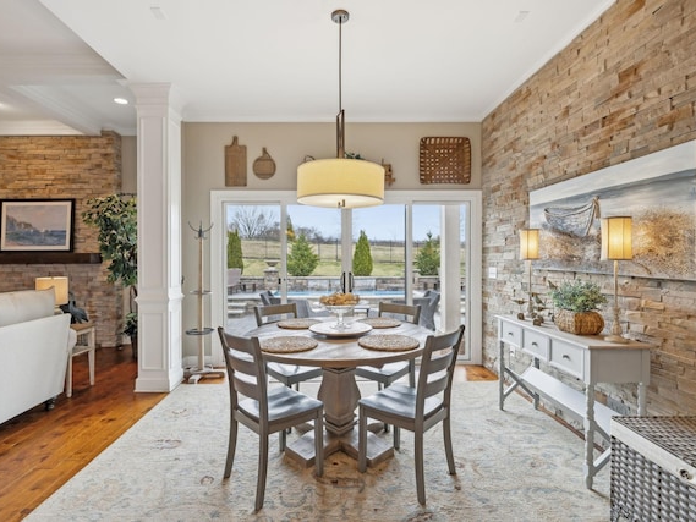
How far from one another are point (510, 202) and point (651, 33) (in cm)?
182

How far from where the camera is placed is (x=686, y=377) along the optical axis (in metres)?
2.09

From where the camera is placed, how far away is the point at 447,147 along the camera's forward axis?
15.4 feet

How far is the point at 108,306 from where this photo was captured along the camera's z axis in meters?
5.46

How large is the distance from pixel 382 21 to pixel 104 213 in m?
3.64

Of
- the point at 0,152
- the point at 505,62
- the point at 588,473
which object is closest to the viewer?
the point at 588,473

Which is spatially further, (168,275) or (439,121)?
(439,121)

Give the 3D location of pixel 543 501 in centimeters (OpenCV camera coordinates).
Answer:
(101, 124, 215)

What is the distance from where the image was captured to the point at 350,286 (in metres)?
4.76

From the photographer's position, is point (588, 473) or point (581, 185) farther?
point (581, 185)

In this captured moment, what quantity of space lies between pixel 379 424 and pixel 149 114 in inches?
133

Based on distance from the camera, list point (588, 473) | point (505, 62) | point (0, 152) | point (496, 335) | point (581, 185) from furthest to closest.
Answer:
point (0, 152) > point (496, 335) > point (505, 62) > point (581, 185) > point (588, 473)

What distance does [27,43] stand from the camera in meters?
3.27

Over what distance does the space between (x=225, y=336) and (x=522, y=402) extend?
2672 mm

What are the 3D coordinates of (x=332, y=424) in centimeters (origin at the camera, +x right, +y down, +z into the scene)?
(-11, 108, 271)

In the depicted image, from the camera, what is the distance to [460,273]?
482 cm

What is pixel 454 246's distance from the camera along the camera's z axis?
4815mm

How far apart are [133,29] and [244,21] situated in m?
0.81

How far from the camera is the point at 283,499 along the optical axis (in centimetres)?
212

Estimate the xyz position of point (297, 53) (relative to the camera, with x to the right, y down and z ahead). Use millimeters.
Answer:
(-392, -1618, 3197)

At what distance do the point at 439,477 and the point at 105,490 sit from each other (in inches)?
72.4

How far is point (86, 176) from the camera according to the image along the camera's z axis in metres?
5.42

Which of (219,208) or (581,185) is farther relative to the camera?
(219,208)
